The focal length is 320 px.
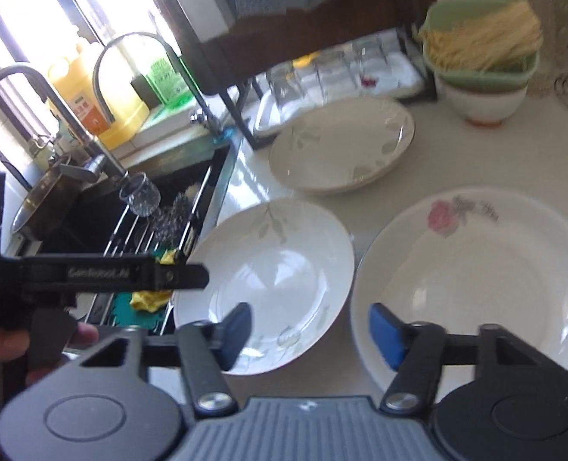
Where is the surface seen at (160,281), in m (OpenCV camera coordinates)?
(-0.083, 0.034, 0.201)

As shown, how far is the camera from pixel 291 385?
0.244 metres

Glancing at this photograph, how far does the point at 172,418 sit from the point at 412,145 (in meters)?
0.381

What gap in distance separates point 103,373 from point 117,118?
746 millimetres

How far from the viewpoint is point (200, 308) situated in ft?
1.020

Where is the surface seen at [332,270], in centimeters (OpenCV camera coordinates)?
(4.4, 3.7, 28.7)

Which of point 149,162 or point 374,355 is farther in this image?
point 149,162

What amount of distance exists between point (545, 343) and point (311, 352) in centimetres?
19.1

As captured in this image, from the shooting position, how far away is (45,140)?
30.84 inches

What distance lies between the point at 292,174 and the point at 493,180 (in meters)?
0.238

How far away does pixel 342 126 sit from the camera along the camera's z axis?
0.419 metres

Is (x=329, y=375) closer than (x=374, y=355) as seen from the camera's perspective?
No

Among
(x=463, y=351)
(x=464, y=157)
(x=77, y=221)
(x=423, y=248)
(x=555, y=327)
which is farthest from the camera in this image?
(x=77, y=221)

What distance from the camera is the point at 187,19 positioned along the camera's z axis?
33.2 centimetres

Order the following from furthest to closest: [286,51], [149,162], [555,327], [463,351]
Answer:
[149,162]
[286,51]
[555,327]
[463,351]

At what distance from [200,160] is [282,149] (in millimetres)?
200

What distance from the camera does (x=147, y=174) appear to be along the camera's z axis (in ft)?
2.051

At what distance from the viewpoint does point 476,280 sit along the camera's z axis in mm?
223

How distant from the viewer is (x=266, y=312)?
30.0 cm

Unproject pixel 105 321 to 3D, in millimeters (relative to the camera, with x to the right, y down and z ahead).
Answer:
(-329, 164, 502)

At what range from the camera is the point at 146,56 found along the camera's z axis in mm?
567

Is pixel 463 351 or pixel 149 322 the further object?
pixel 149 322

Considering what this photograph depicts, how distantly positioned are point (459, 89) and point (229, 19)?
0.294 meters
